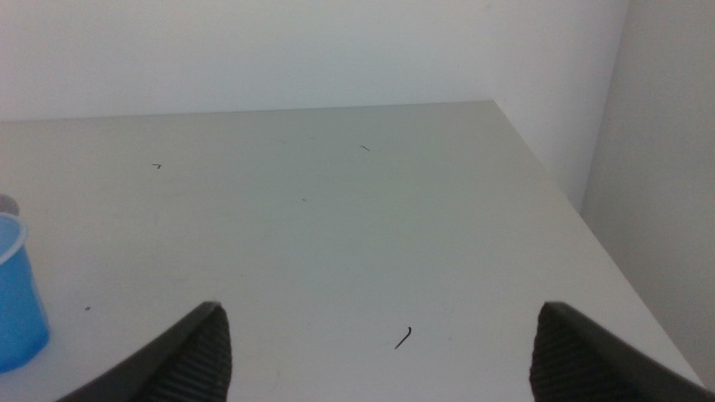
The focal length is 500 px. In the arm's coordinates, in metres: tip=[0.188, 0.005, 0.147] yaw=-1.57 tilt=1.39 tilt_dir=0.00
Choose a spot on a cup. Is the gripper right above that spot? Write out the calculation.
Cup: pixel (17, 293)
Going straight down, the gripper lands: below the image
Offset right in the image ≈ -0.204 m
Offset up in the image ≈ 0.134 m
Image right, in the arm's axes = (cos(yaw), sin(yaw)) = (cos(-1.57), sin(-1.57)) = (0.001, -1.000)
Image up, in the arm's axes = (-sin(yaw), cos(yaw)) = (1.000, 0.001)
Move = offset right * image right + offset up * image up = -0.204 * (0.001, -1.000) + 0.134 * (1.000, 0.001) = (0.134, 0.204) m
New position = tip + move = (0.188, 0.005) + (0.134, 0.204) = (0.322, 0.209) m
Length of the move = sqrt(0.134^2 + 0.204^2) = 0.244 m
Lined up (within 0.02 m)? 0.244 >= 0.02, so no
